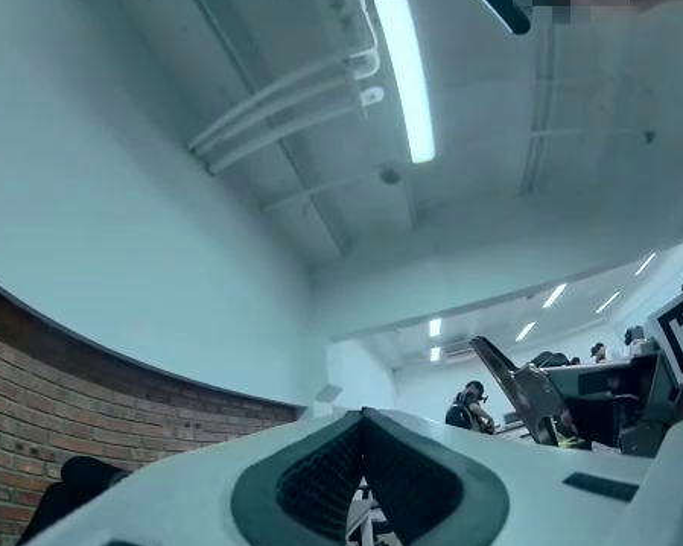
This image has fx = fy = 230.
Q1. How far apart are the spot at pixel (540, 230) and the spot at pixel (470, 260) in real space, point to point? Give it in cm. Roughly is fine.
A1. The spot at pixel (540, 230) and the spot at pixel (470, 260) are 100 cm apart.

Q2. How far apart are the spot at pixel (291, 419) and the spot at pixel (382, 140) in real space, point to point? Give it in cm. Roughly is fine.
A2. The spot at pixel (291, 419) and the spot at pixel (382, 140) are 269 cm apart.

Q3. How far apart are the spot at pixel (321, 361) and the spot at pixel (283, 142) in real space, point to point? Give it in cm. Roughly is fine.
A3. The spot at pixel (321, 361) and the spot at pixel (283, 142) are 201 cm apart.

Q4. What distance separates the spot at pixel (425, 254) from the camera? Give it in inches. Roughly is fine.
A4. The spot at pixel (425, 254) has a depth from the camera of 100 in.

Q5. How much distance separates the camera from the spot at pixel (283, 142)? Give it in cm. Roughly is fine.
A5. The z-distance from the camera to the spot at pixel (283, 142) is 178 cm.

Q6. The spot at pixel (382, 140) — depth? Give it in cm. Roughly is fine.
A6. From where the picture was taken, the spot at pixel (382, 140) is about 197 cm away.

